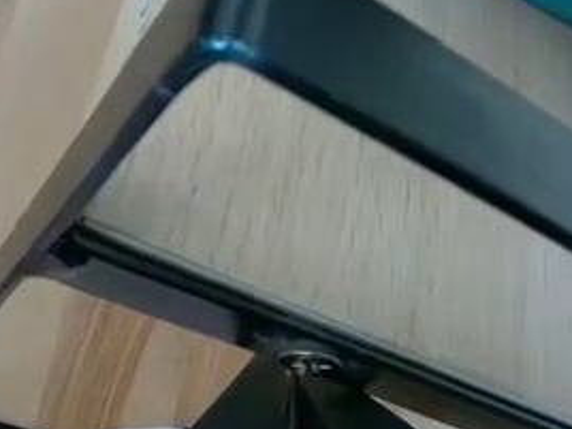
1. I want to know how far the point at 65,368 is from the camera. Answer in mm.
Roughly 204mm.
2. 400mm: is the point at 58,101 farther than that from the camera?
nope
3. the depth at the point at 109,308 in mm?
The point at 109,308 sits about 218mm away.
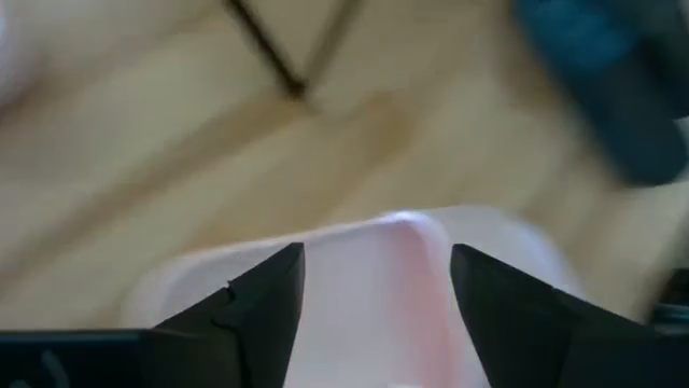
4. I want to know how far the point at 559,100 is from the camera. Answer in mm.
Roughly 287mm.
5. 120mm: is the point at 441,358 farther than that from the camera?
yep
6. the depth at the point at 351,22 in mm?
The point at 351,22 sits about 231mm away.
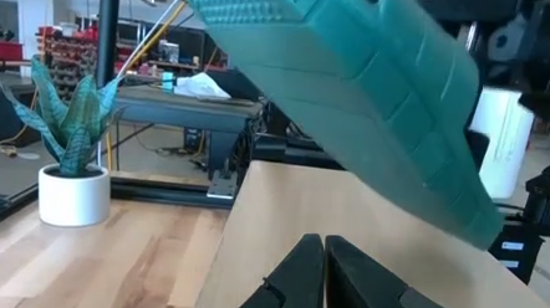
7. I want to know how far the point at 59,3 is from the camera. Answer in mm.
Roughly 3583mm.
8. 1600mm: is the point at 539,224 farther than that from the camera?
nope
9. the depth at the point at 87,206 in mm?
The point at 87,206 sits about 515mm away.
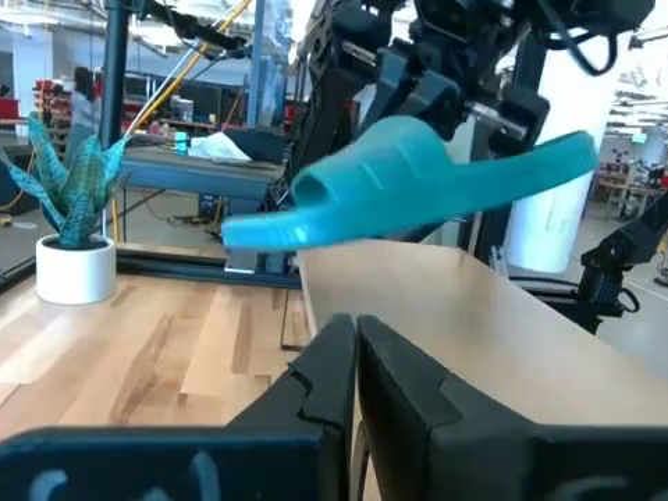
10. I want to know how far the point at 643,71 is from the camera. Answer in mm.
Roughly 3522mm.
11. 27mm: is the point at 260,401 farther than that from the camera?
yep
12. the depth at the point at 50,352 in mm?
The point at 50,352 sits about 380mm away.
